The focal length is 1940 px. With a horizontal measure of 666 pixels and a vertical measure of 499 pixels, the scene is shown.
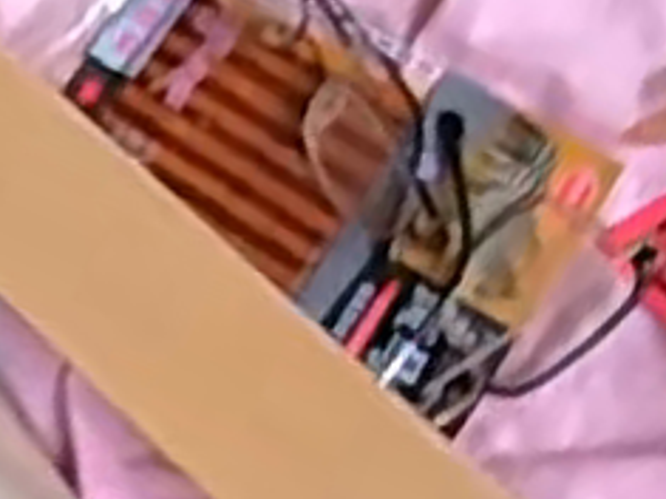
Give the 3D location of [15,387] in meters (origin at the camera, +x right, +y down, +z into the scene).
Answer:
(-0.092, 0.040, 0.570)

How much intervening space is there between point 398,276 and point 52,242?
3.81 inches

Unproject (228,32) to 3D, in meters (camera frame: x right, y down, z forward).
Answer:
(-0.031, -0.064, 0.582)

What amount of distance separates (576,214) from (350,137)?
7.2 cm

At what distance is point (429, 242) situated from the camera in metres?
0.554

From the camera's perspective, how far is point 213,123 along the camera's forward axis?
22.74 inches

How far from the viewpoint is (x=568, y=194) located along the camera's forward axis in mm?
547

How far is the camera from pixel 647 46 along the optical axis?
57.3cm

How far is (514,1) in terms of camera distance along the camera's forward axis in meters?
0.574

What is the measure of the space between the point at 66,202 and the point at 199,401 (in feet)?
0.227

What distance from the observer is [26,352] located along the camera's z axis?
0.571 metres

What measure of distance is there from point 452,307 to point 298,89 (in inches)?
3.19

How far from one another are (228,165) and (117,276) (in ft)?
0.184

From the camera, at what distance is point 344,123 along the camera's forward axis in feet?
1.871

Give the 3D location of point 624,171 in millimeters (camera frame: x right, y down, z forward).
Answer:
(84, -22, 555)

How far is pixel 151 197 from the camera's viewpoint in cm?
55.0

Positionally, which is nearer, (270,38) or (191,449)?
(191,449)

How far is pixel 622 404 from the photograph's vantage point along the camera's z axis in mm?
545

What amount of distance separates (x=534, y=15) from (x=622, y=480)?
141 mm
